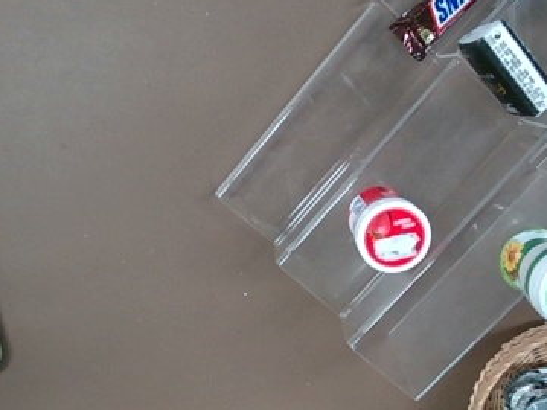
Measured from the camera, the point at x=191, y=340 is 0.621 metres away.
The straight-line distance between the point at x=92, y=61 and the point at x=23, y=275 is 0.219 metres.
The camera is separated from the point at x=524, y=329 by 0.624 metres.
The 3D distance between the point at x=524, y=329 and the point at x=390, y=221 comes to 0.321 metres.
Of the pair the point at x=390, y=221 and the point at x=124, y=134, the one farther out is the point at x=124, y=134.
The estimated distance from the point at x=191, y=340 to the point at x=124, y=134 is 0.216 metres.
The range from the camera to the point at x=23, y=275 is 0.609 metres.
